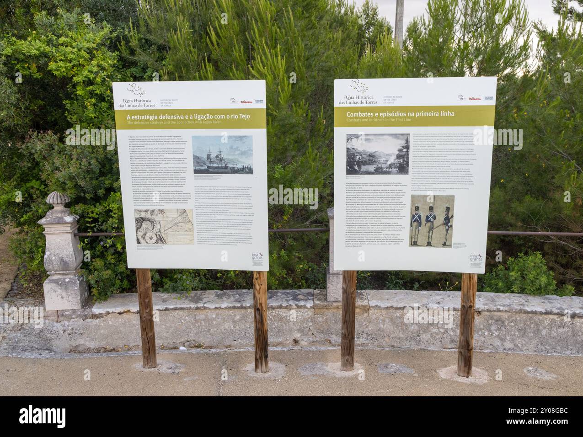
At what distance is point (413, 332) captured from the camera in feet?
16.4

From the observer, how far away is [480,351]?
4804 millimetres

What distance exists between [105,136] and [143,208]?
2.06 metres

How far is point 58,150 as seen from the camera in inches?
214

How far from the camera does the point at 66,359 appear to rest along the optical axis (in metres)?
4.63

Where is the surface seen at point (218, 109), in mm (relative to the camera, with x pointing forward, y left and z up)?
(3854, 602, 899)

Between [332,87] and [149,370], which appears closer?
[149,370]

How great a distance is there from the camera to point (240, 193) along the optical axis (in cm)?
395

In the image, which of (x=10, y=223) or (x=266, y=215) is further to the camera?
(x=10, y=223)

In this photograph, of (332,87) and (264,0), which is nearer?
(264,0)

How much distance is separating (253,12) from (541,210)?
4484mm

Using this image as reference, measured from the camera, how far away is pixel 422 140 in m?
3.80

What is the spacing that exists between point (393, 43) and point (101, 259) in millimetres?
7681

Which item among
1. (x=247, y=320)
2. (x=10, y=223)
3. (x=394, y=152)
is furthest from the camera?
(x=10, y=223)

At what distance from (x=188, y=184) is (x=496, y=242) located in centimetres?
431

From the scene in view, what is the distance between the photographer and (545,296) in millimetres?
5171

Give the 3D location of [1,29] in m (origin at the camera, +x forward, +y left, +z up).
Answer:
(6.21, 3.87, 2.51)

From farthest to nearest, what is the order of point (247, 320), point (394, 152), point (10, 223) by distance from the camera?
point (10, 223) → point (247, 320) → point (394, 152)

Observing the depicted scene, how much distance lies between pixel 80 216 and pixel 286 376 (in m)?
3.15

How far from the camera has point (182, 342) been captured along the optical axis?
5.08 metres

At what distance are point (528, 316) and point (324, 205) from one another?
9.26 feet

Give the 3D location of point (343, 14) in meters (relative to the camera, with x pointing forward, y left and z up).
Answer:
(10.94, -1.22, 4.79)

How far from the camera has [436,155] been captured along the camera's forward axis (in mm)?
3815
